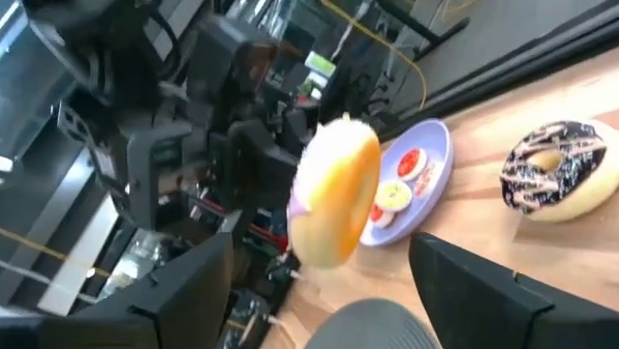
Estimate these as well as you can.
If a crop mistakenly cut the chocolate donut @ (553, 193) out of the photo, which half was kept, right or left?
[a] right
[b] left
[b] left
If the gripper must move away from the chocolate donut @ (553, 193), should it shift left or right in this view?
[a] left
[b] right
[a] left
